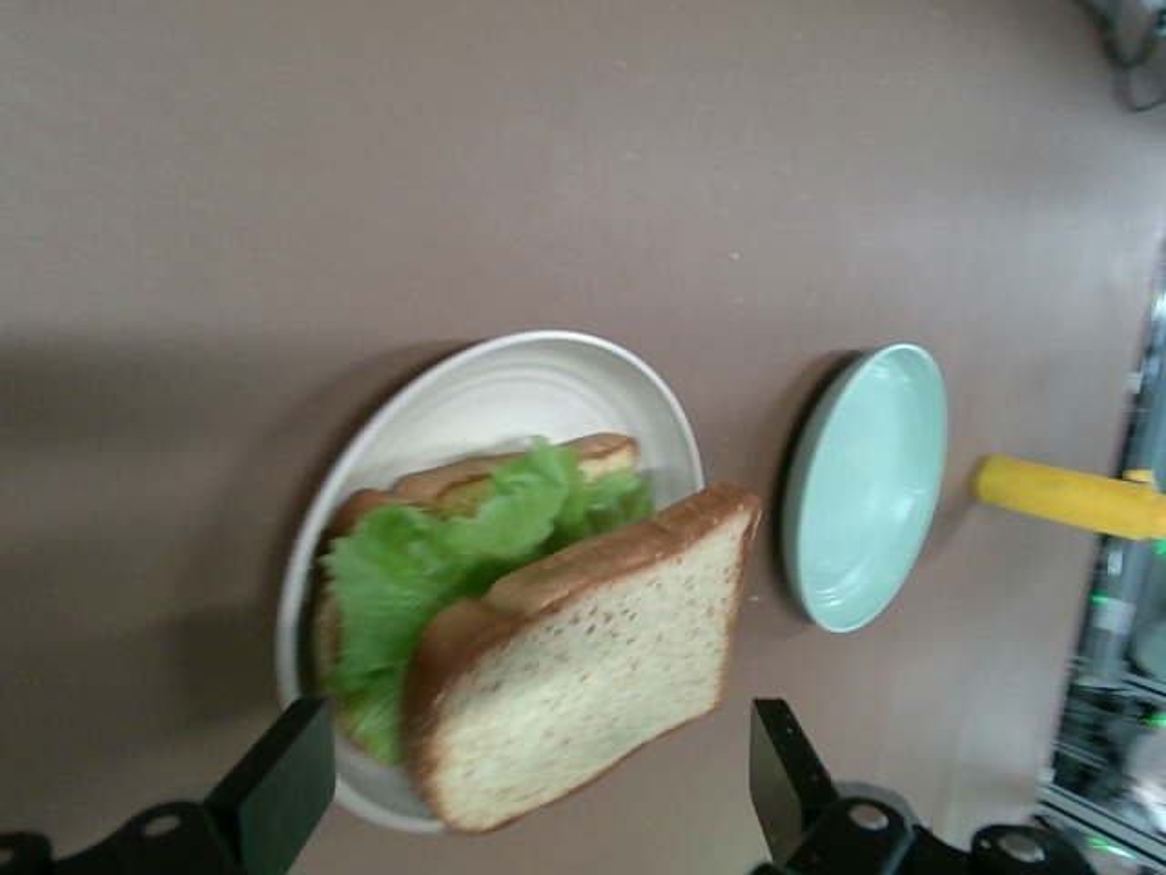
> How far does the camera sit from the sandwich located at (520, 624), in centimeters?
22.1 cm
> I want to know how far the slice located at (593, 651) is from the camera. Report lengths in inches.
9.7 in
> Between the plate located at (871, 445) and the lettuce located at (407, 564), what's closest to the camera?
the lettuce
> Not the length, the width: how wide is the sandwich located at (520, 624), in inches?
6.4 in
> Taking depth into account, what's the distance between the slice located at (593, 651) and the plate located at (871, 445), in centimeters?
32.9 cm
